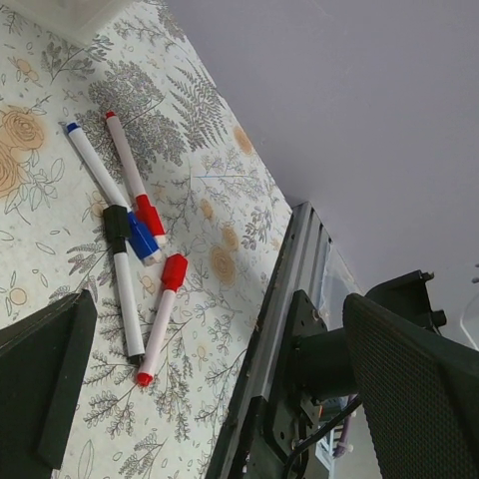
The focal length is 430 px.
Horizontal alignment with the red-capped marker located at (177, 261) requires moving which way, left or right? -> Left
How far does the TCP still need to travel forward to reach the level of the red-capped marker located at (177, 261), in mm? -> Roughly 117 mm
